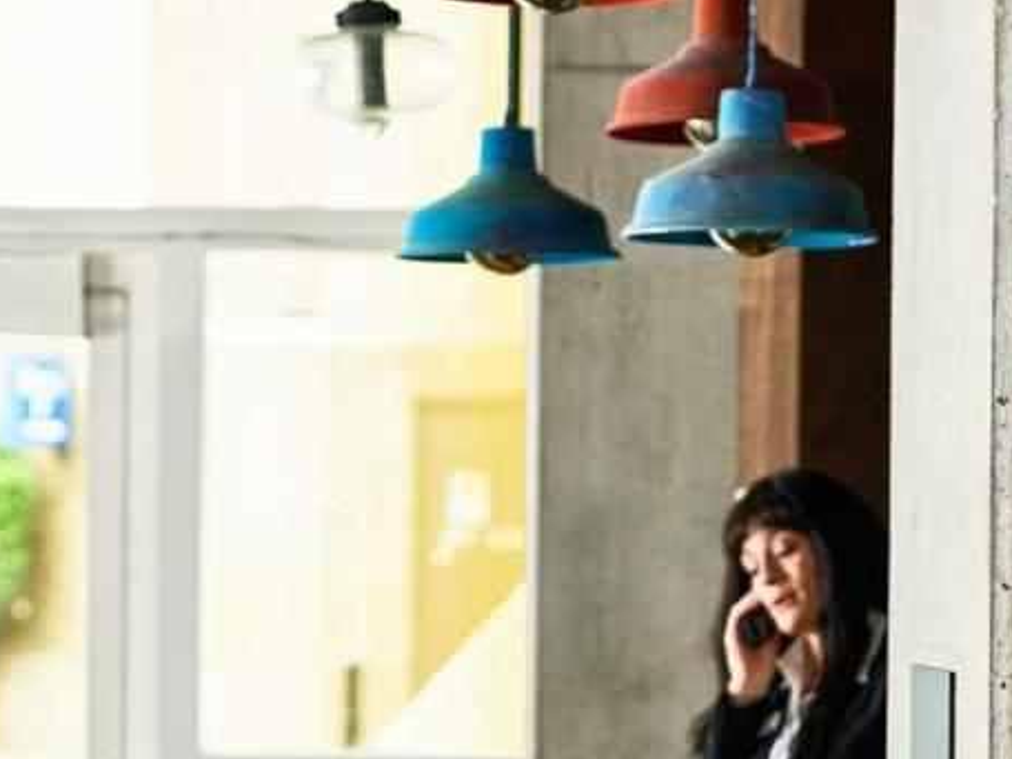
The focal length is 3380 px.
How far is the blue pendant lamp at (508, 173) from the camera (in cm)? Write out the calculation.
Edge pixels: (511, 6), (511, 274)
Actual size ≈ 34.5 cm
Apparent size = 274 − 6 = 268 px
Distance = focal length × actual size / apparent size = 3380 × 34.5 / 268 = 435.1 cm
